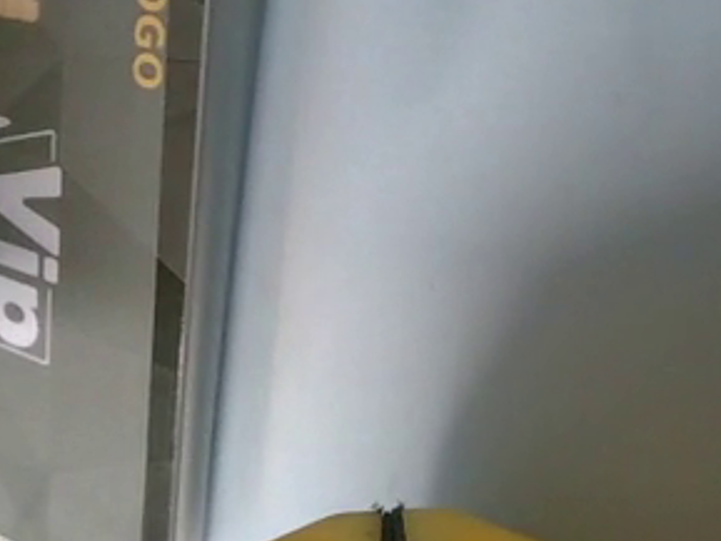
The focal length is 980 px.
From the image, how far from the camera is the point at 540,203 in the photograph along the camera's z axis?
88mm

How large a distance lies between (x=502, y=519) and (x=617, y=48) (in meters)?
0.05

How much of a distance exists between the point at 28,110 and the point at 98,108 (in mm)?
11

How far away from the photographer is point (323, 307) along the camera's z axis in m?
0.10

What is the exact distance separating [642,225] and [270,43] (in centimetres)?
4.2

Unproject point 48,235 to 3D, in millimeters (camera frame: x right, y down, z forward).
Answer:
(-37, -4, 116)

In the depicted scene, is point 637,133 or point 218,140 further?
point 218,140

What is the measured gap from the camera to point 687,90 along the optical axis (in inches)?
3.16

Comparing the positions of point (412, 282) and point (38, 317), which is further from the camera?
point (38, 317)

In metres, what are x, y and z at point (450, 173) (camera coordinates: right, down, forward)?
(0.008, -0.009, 0.091)

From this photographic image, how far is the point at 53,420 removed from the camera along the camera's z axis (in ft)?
0.41

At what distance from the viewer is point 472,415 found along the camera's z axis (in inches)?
3.75

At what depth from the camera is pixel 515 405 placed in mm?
93

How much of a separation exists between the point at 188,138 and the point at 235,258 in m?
0.01

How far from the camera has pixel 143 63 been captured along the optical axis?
10.3cm

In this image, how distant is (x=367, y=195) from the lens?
0.316ft

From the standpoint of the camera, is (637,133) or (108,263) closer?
(637,133)

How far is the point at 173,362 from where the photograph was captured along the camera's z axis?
11.1 centimetres

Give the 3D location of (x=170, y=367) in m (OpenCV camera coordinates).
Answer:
(-0.021, 0.011, 0.111)

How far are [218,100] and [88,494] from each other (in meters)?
0.05
